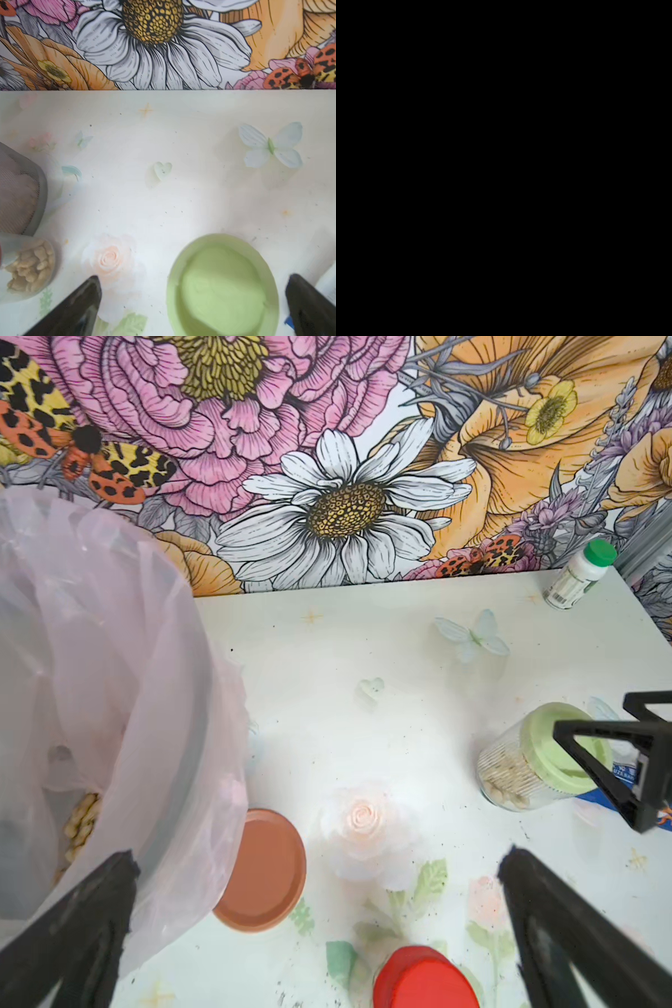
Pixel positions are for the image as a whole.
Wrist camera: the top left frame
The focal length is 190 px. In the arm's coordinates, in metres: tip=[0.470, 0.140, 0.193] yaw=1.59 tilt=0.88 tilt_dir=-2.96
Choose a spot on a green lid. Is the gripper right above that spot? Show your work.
Green lid: pixel (223, 287)
Going straight down, the gripper lands at: (207, 275)
Error right in the image ≈ 0.012 m
Error up in the image ≈ -0.008 m
Image right, in the arm's axes = (cos(yaw), sin(yaw)) = (cos(1.59), sin(1.59)) = (-0.019, 1.000)
Image up, in the arm's axes = (-sin(yaw), cos(yaw)) = (-1.000, -0.019)
Move = error right × image right + error up × image up = 0.012 × (-0.019, 1.000) + (-0.008) × (-1.000, -0.019) = (0.008, 0.012) m
Target = tip + move = (0.470, 0.140) + (0.008, 0.012) = (0.478, 0.152) m
Length of the move = √(0.008² + 0.012²) = 0.014 m
Lined up (within 0.02 m)? 0.014 < 0.02, so yes
